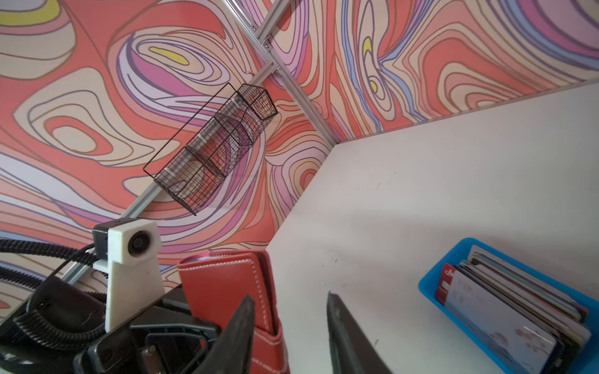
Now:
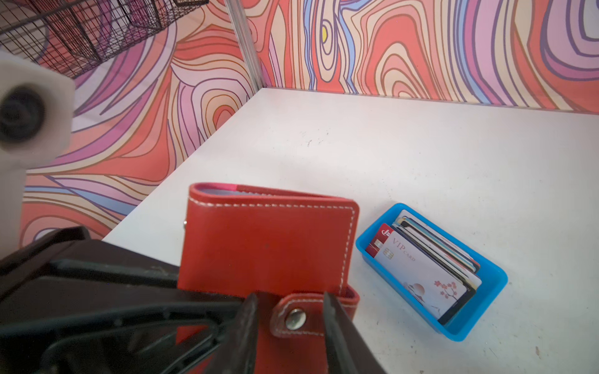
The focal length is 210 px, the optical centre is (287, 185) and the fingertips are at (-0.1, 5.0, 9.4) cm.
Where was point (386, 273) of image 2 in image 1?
[459, 320]
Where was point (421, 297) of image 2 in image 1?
[507, 350]
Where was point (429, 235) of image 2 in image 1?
[507, 273]
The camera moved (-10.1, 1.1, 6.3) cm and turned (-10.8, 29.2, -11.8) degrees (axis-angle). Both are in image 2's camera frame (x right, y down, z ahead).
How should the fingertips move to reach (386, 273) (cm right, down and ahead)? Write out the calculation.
Same point in image 1: (459, 320)
Lens distortion: small
Corrected for the turn = (459, 320) rotated by (10.8, -29.2, 11.8) degrees = (300, 265)
Disparity in x = 300 - 386 = -86 px
Pixels from centre = 300 - 287 = 13 px
Depth = (focal length × move right - pixels from centre × move ahead) / disparity = (210 × (-10.1) - 13 × 6.3) / (-86) = (-2121 - 81.9) / (-86) = -2202.9 / (-86) = 25.6 cm
Right of the camera ≈ 12.1 cm
Down from the camera ≈ 10.0 cm
Offset = (right, down, depth) - fingertips = (12.1, 10.0, 25.6) - (-0.1, 5.0, 9.4) = (12.2, 5.0, 16.2) cm
Between the fingers? no
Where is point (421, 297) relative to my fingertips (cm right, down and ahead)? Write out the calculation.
Same point in image 1: (507, 350)
Lens distortion: small
Corrected for the turn = (507, 350) rotated by (10.8, -29.2, 11.8) degrees = (321, 282)
Disparity in x = 321 - 421 = -100 px
Pixels from centre = 321 - 287 = 34 px
Depth = (focal length × move right - pixels from centre × move ahead) / disparity = (210 × (-10.1) - 34 × 6.3) / (-100) = (-2121 - 214.2) / (-100) = -2335.2 / (-100) = 23.4 cm
Right of the camera ≈ 15.1 cm
Down from the camera ≈ 11.6 cm
Offset = (right, down, depth) - fingertips = (15.1, 11.6, 23.4) - (-0.1, 5.0, 9.4) = (15.2, 6.6, 14.0) cm
Between the fingers? no
